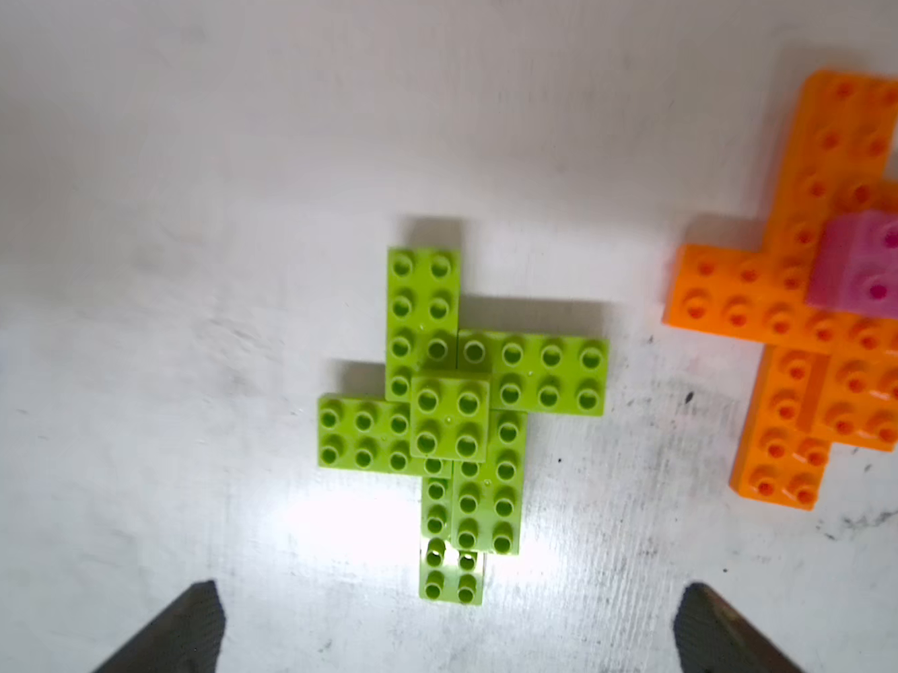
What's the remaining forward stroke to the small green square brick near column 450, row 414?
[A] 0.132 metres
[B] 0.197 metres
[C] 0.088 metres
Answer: C
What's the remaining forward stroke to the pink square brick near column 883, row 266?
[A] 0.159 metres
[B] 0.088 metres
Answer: B
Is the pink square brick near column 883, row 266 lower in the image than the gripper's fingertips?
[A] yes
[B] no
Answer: B
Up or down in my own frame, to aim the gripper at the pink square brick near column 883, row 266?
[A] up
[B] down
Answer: A
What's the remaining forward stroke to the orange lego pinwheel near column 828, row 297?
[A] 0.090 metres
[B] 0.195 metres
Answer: A
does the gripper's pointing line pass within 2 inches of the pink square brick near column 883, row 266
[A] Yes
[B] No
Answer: B
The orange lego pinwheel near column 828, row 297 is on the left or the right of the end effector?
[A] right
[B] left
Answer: A
